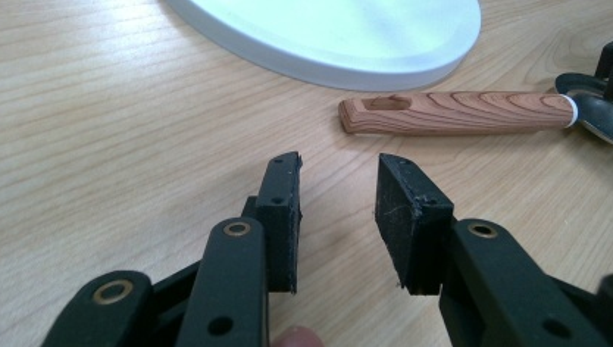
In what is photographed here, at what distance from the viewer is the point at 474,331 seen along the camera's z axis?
62mm

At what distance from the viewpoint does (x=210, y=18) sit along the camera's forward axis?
0.457 feet

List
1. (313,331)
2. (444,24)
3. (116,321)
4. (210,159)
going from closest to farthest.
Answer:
(116,321), (313,331), (210,159), (444,24)

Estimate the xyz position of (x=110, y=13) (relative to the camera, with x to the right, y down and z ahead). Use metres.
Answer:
(-0.086, -0.070, 0.140)

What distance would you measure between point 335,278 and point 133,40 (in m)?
0.127

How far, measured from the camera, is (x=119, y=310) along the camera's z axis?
53 millimetres

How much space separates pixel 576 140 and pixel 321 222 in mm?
167

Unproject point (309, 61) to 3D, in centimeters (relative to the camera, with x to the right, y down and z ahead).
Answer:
(0.1, -4.9, 14.0)

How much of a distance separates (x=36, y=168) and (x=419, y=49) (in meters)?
0.173

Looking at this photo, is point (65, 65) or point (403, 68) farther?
point (403, 68)

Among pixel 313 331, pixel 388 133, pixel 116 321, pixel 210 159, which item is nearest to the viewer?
pixel 116 321

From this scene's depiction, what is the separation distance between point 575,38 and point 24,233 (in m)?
0.352

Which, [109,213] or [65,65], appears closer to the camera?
[109,213]

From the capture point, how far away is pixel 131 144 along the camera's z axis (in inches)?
4.40

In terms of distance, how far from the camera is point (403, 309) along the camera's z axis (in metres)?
0.107

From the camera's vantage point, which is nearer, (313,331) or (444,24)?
(313,331)

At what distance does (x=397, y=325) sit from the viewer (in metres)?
0.104

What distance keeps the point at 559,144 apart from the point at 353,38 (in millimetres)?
128

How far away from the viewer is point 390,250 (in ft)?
0.289

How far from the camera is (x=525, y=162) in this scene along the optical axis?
0.160m

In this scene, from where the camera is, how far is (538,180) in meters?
0.156

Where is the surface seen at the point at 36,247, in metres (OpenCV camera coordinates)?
(-0.076, 0.021, 0.090)

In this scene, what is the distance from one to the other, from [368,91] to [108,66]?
113 millimetres
